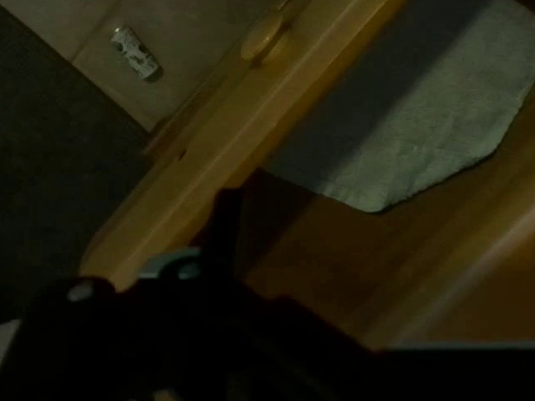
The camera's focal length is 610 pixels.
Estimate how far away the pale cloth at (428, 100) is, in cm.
54.2
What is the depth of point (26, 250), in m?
1.220
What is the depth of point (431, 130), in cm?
55.5
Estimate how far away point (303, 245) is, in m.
0.593
